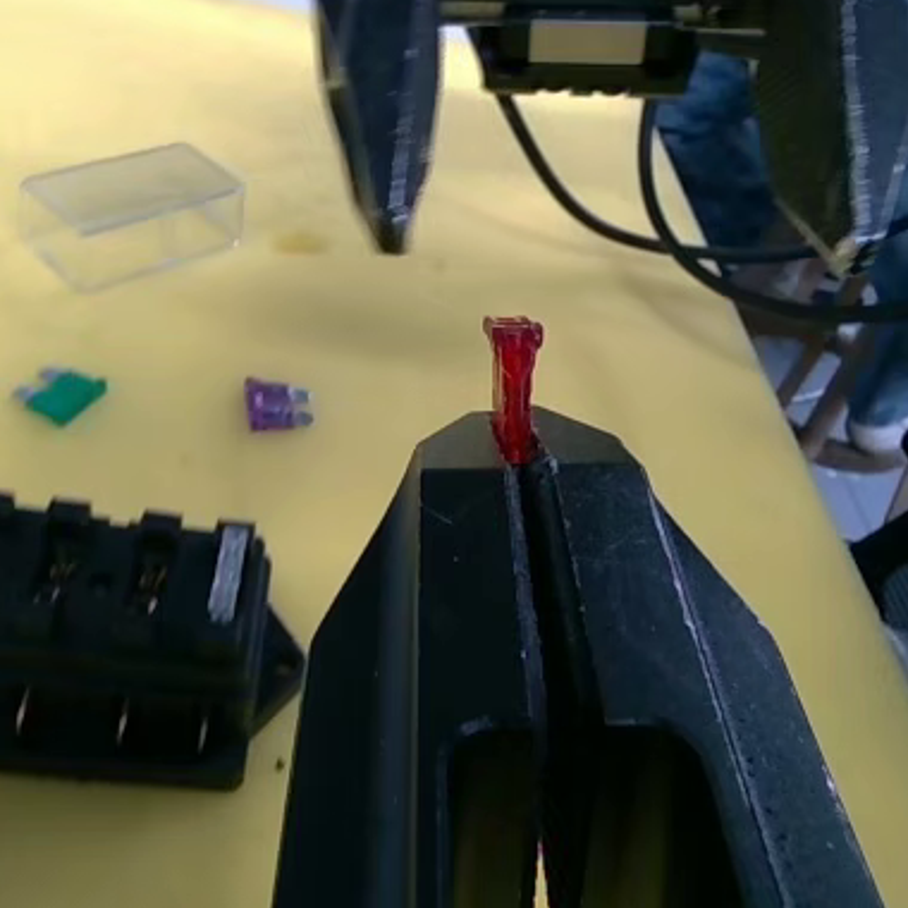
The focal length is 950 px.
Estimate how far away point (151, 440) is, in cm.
24.6
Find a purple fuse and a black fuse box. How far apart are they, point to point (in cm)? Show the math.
Purple fuse: at (275, 407), depth ≈ 25.7 cm
Black fuse box: at (77, 646), depth ≈ 16.6 cm
Offset in the image plane ≈ 4.4 cm
Depth offset = 25.7 - 16.6 = 9.1 cm
Distance = √(offset in the image plane² + depth offset²) = √(4.4² + 9.1²) = 10.1 cm
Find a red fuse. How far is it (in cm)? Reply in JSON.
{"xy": [514, 335], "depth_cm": 9.1}
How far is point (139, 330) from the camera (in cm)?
28.1
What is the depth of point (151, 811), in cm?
17.3
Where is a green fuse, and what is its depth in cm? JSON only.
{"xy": [63, 395], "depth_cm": 24.6}
